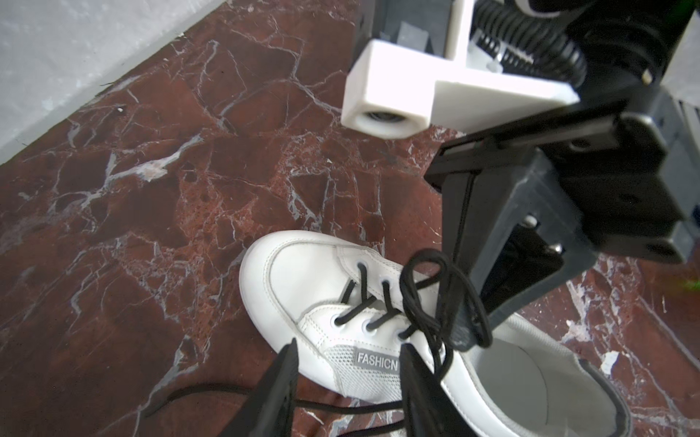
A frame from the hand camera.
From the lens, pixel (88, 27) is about 260 mm away.
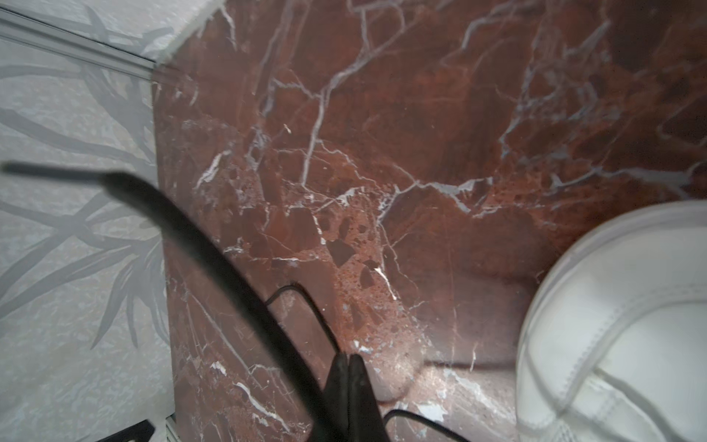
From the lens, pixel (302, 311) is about 259 mm away.
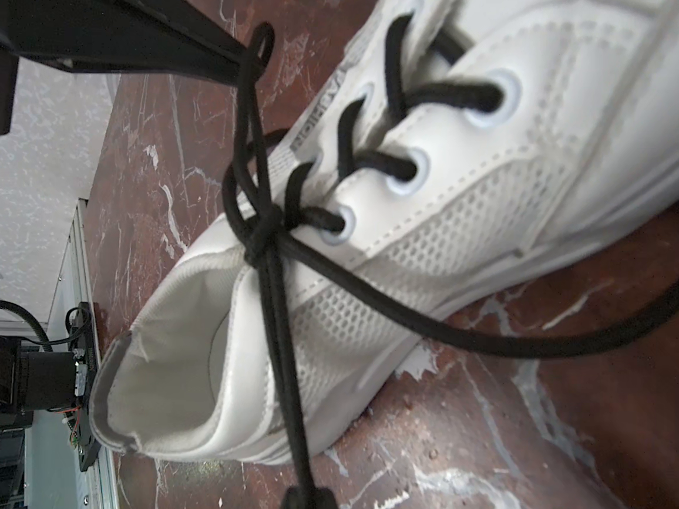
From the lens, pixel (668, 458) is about 95 mm away.
